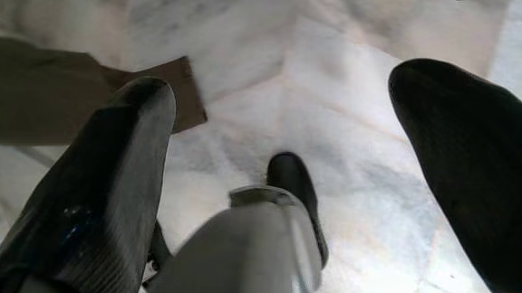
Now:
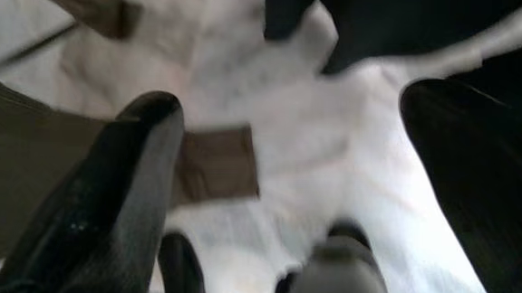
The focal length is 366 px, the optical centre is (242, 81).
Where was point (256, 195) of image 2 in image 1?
[203, 120]
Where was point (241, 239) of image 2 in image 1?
[193, 163]
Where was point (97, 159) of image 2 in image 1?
on the gripper
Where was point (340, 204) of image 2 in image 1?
[281, 117]
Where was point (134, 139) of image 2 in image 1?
on the gripper
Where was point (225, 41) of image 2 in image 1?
out of view
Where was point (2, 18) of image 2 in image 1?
out of view
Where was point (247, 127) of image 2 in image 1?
[189, 57]
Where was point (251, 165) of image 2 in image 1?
[195, 93]
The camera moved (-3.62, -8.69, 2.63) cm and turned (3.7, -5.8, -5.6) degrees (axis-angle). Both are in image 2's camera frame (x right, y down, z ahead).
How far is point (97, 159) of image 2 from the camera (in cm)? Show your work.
Same point in image 1: it moves with the camera, so can't triangulate
Depth by eye ≈ 6.4 cm
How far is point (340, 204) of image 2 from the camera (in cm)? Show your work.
Same point in image 1: (281, 117)
Lens distortion: small
With the camera's turn undone = (281, 117) rotated by (-3.7, 5.8, 5.6) degrees = (314, 147)
Parallax in y = 147 − 204 = -57 px
Pixels from centre = 147 − 81 = 66 px
Depth = (focal length × move down − pixels from centre × move ahead) / parallax = (366 × (-8.69) − 66 × 2.63) / (-57) = (-3180.54 − 173.58) / (-57) = -3354.12 / (-57) = 58.8 cm
